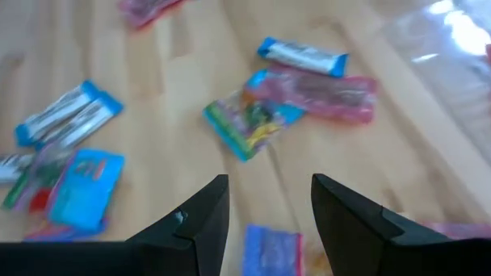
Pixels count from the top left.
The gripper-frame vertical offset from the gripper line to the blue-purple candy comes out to 0.09 m down.
